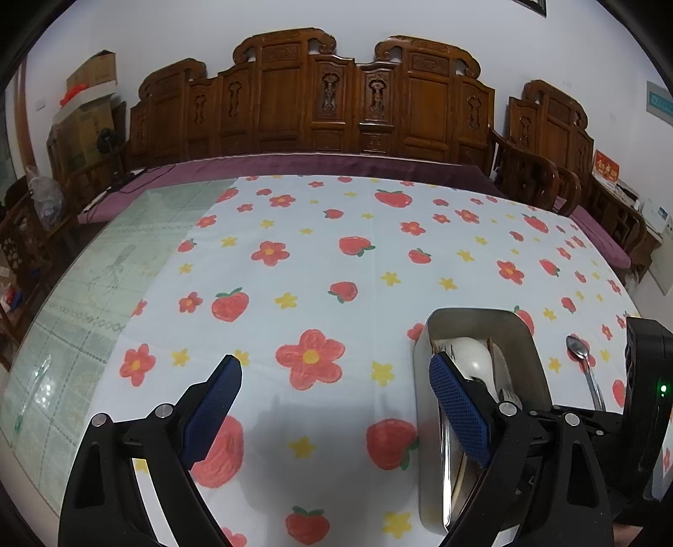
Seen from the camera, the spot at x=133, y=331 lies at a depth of 26.2 cm.
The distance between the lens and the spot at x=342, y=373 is 24.4 cm.
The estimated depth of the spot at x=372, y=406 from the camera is 21.9 cm.
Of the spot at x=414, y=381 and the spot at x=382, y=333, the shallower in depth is the spot at x=414, y=381.
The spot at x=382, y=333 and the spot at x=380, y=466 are 14.1 cm apart.
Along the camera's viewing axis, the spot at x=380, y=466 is 17.8 cm out.
